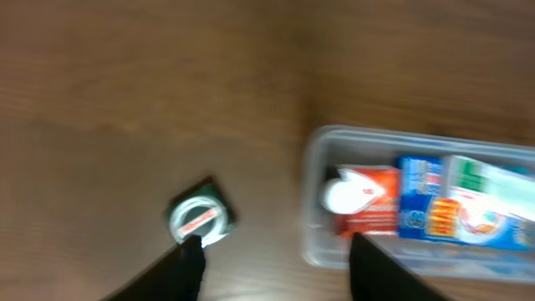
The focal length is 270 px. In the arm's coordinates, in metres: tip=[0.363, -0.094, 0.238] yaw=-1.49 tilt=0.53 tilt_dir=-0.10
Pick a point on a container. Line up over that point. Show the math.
Container: at (480, 267)
Going straight down, the gripper lands at: (246, 190)
Error right in the image ≈ 0.312 m
Error up in the image ≈ -0.102 m
Image right, in the arm's axes = (cos(yaw), sin(yaw)) = (cos(-1.49), sin(-1.49)) = (0.081, -0.997)
Image up, in the arm's axes = (-sin(yaw), cos(yaw)) = (0.997, 0.081)
Move = error right × image right + error up × image up = 0.312 × (0.081, -0.997) + (-0.102) × (0.997, 0.081) = (-0.076, -0.319) m
Goal = tip + move = (0.363, -0.094) + (-0.076, -0.319) = (0.287, -0.413) m
Distance to move = √((-0.076)² + (-0.319)²) = 0.328 m
Lined up to begin with (within 0.02 m)? 0.328 ≥ 0.02, so no
